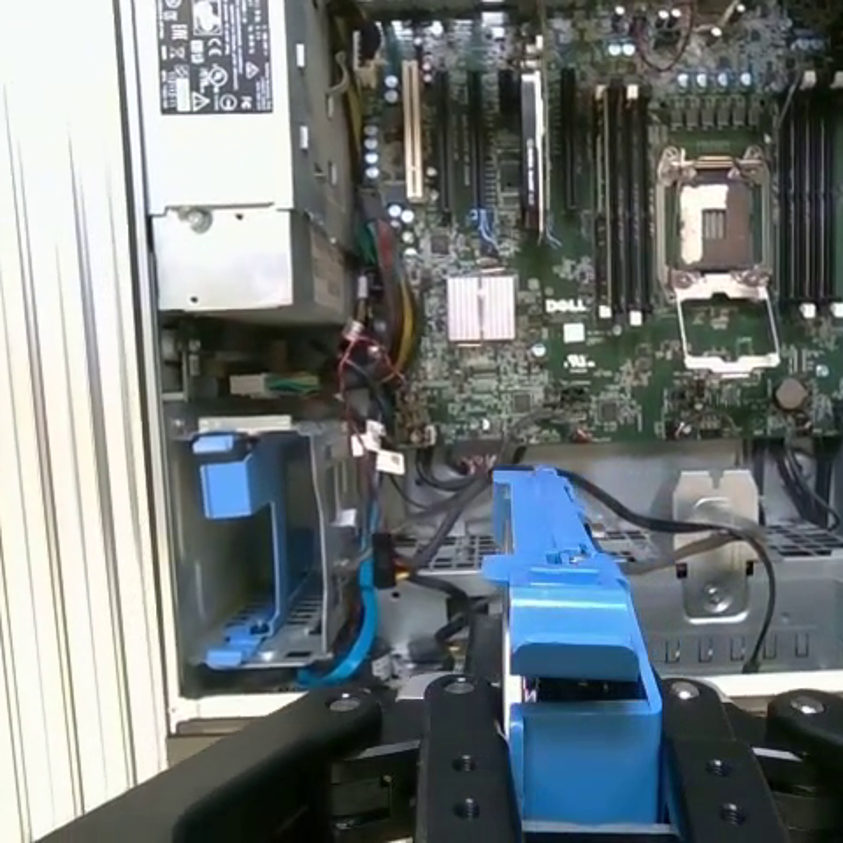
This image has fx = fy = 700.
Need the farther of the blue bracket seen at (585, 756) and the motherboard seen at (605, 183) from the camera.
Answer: Between the motherboard seen at (605, 183) and the blue bracket seen at (585, 756), the one that lies farther from the camera is the motherboard.
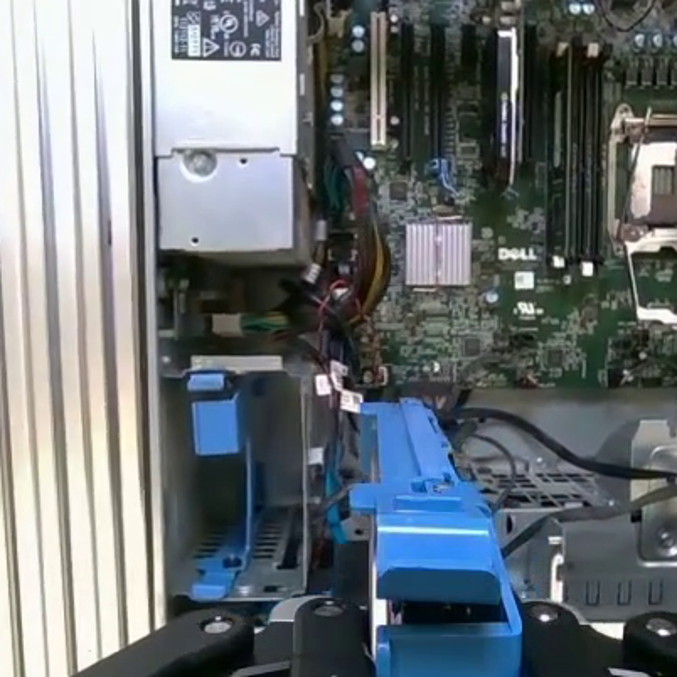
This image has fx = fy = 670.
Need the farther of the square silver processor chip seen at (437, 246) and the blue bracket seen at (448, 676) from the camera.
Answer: Between the blue bracket seen at (448, 676) and the square silver processor chip seen at (437, 246), the one that lies farther from the camera is the square silver processor chip.
